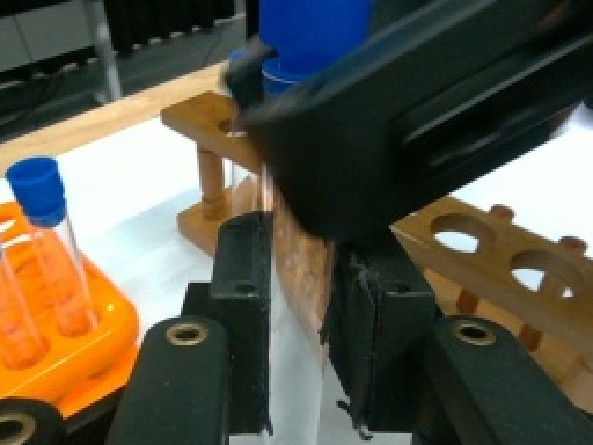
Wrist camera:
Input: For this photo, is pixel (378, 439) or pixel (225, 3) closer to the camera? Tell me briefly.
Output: Pixel (378, 439), I think.
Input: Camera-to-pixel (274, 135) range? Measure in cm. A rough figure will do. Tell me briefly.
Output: Approximately 7 centimeters.
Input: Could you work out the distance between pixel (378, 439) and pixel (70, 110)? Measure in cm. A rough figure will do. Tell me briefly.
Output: That's roughly 193 centimeters.
